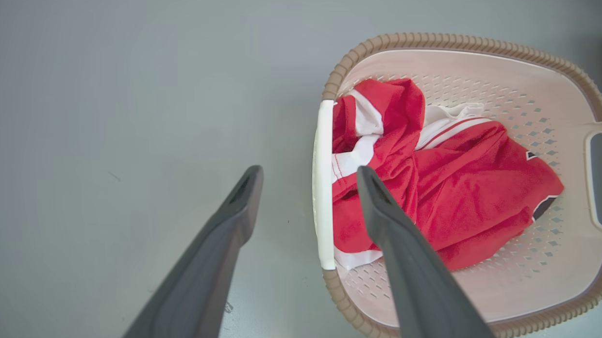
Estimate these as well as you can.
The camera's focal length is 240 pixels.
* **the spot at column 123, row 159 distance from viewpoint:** 27cm.
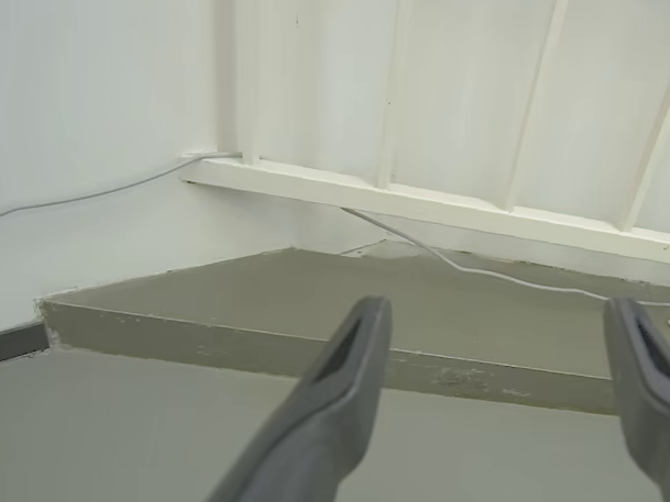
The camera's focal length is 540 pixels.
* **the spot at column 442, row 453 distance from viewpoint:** 70cm.
